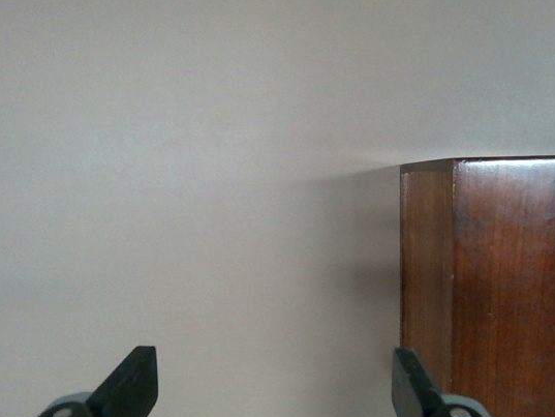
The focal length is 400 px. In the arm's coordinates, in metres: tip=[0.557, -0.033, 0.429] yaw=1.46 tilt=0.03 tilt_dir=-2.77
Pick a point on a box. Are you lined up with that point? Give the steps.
Box: pixel (525, 295)
Spot straight below the gripper: (297, 241)
Gap right in the picture ~ 0.227 m
Gap up in the picture ~ -0.031 m
Picture right, in the arm's axes = (cos(yaw), sin(yaw)) = (cos(1.46), sin(1.46)) = (0.111, 0.994)
Picture up, in the arm's axes = (-sin(yaw), cos(yaw)) = (-0.994, 0.111)
Move = gap right * picture right + gap up * picture up = 0.227 * (0.111, 0.994) + (-0.031) * (-0.994, 0.111) = (0.056, 0.222) m
Target = tip + move = (0.557, -0.033) + (0.056, 0.222) = (0.613, 0.189) m
Length of the move = sqrt(0.056**2 + 0.222**2) = 0.229 m
Lined up (within 0.02 m)? 0.229 >= 0.02, so no
